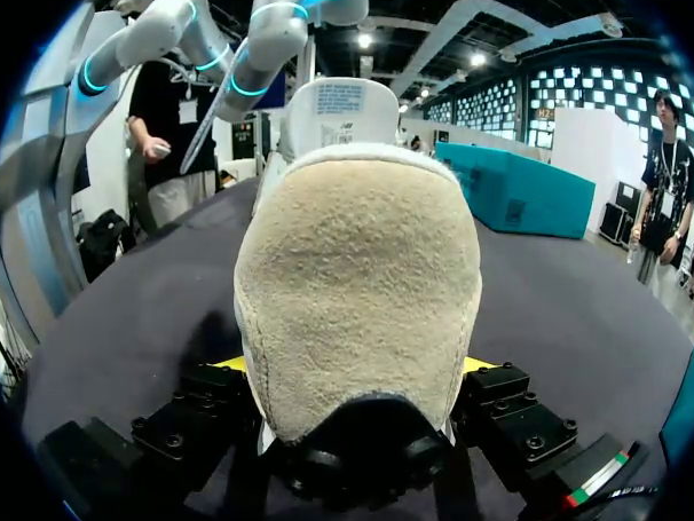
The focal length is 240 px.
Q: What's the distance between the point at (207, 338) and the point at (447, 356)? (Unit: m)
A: approx 0.170m
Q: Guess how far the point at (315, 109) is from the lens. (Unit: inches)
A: Estimated at 5.0in.
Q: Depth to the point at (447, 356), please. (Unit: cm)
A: 5.8cm from the camera.
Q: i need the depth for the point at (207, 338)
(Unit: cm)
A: 15.6cm, roughly.
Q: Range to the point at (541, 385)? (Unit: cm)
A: Looks like 10.8cm.
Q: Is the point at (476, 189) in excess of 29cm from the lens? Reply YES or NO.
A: YES.
